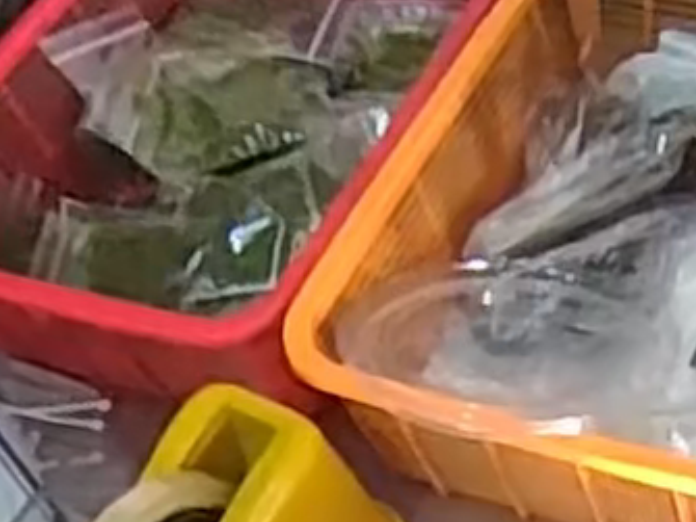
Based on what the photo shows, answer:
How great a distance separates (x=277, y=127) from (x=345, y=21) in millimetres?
76

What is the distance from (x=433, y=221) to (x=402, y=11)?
0.208 metres

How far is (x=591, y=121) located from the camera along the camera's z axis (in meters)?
0.699

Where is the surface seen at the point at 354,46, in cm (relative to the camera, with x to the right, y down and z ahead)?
(0.6, -11.6, 80.4)

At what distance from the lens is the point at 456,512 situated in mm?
629

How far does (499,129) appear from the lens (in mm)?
694

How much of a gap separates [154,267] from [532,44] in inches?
8.70

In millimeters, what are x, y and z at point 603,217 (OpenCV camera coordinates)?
(115, -21, 641)

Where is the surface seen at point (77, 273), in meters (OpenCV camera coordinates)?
(-0.134, 0.008, 0.773)

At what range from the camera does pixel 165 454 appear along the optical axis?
58.1 centimetres

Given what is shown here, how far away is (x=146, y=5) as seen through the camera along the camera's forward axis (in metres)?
0.839

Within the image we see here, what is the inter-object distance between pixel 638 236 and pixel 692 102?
8.8cm

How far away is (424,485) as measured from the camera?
2.072ft

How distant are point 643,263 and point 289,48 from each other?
0.827 ft

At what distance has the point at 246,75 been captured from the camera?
2.635 ft

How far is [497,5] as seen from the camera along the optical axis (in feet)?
2.273

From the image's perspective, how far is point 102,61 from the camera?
0.801 meters
